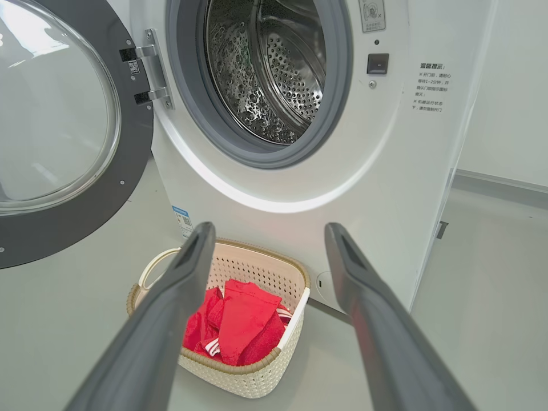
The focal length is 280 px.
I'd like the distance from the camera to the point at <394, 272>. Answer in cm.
around 40.7 centimeters

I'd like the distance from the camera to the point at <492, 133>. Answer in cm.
around 76.9 centimeters

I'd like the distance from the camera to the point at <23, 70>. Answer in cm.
around 34.8 centimeters

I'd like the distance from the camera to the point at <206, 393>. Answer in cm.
around 43.2 centimeters

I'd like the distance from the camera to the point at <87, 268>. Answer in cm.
around 73.3 centimeters

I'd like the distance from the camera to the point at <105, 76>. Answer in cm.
around 42.8 centimeters

